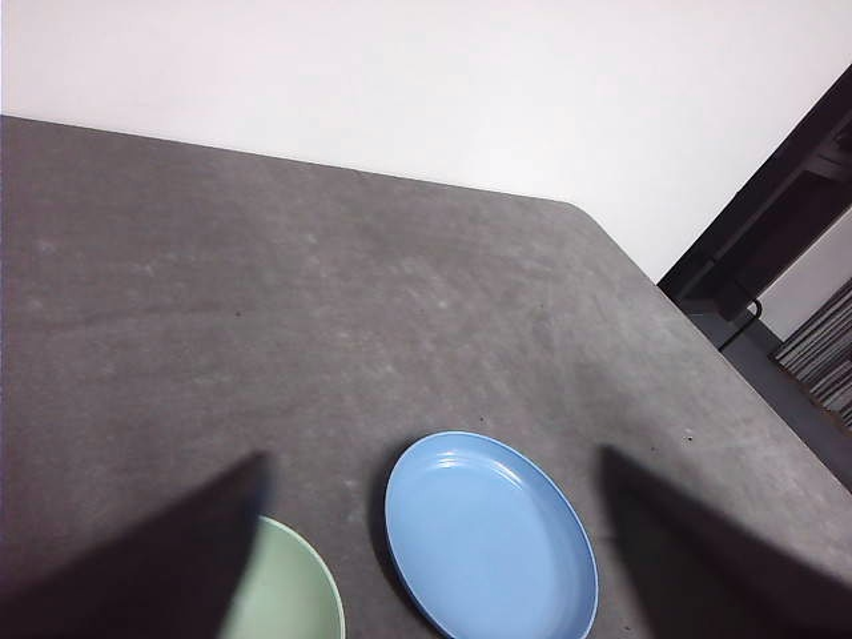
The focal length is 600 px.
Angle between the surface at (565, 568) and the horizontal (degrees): 32 degrees
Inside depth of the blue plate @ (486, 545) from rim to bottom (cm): 2.1 centimeters
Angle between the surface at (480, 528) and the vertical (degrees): 89 degrees
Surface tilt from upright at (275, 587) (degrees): 41 degrees
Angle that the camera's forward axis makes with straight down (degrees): 56 degrees
